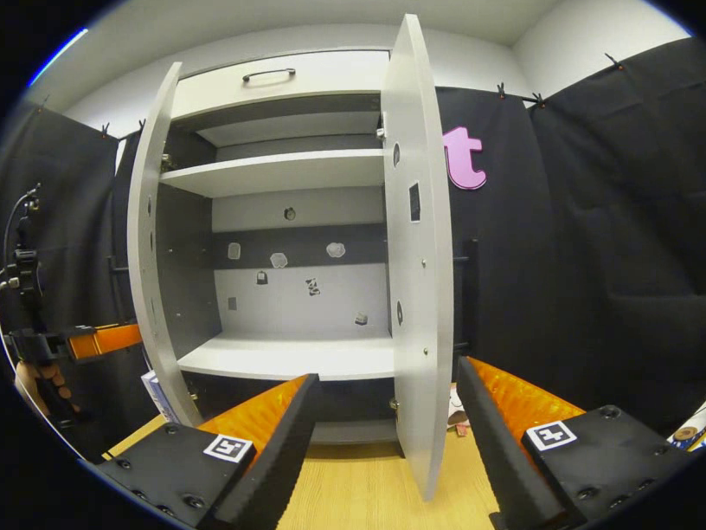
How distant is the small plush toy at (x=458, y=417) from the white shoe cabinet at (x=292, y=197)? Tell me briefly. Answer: They're about 87.8 cm apart.
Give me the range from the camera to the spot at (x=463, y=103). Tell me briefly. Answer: Estimated at 92.3 cm.
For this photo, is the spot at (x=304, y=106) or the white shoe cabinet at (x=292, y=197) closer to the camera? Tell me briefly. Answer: The nearer one is the spot at (x=304, y=106).
